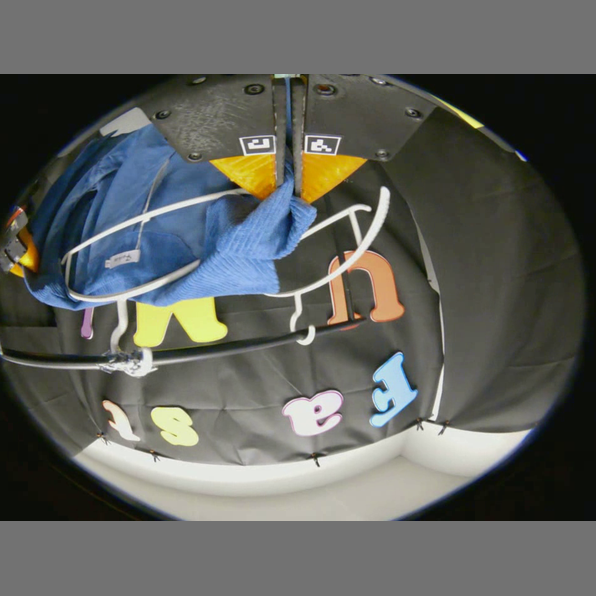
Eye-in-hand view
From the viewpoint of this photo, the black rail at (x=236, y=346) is 21.5 centimeters away.
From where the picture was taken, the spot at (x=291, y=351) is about 56.2 centimeters away.
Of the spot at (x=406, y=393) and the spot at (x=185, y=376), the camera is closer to the spot at (x=185, y=376).
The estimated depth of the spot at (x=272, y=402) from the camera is 53.3 centimeters.
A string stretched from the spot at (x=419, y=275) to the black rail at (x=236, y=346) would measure 69.5 centimeters.
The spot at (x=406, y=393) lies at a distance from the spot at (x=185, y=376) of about 79.7 centimeters.
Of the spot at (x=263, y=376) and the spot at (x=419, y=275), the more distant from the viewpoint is the spot at (x=419, y=275).
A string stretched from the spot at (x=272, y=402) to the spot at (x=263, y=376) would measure 10.8 centimeters.
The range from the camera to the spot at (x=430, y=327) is 62.6 centimeters.
